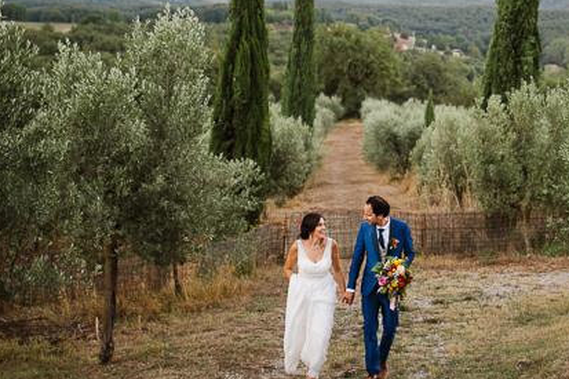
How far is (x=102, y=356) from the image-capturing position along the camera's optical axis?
10.9m

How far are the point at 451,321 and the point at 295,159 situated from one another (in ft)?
58.8

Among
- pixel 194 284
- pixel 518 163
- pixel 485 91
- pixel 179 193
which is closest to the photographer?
pixel 179 193

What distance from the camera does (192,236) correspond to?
11.2 metres

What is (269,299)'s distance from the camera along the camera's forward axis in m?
15.1

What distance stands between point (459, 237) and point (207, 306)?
8.59 meters

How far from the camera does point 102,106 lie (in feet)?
32.7

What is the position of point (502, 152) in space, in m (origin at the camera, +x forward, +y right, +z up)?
(19.03, 6.21, 1.03)

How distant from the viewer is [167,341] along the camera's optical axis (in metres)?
12.1

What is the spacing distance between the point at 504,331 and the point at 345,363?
3.24 metres

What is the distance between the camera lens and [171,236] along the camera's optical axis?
11.0 meters

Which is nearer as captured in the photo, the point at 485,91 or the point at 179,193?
the point at 179,193

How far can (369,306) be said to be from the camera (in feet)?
29.8

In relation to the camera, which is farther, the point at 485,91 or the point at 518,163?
the point at 485,91

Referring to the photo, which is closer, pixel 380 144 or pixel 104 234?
pixel 104 234

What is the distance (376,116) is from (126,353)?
32.0 metres

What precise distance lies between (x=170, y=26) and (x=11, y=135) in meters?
5.01

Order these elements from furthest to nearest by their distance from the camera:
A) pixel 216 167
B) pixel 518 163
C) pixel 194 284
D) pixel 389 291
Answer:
pixel 518 163, pixel 194 284, pixel 216 167, pixel 389 291

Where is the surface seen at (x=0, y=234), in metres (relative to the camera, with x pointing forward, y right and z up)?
(7.38, -2.73, -0.41)

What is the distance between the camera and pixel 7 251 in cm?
760

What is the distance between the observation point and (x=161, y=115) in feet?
35.6

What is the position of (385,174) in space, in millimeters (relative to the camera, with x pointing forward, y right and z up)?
(41118, 6065, 906)

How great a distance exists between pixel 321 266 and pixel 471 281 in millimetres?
8739
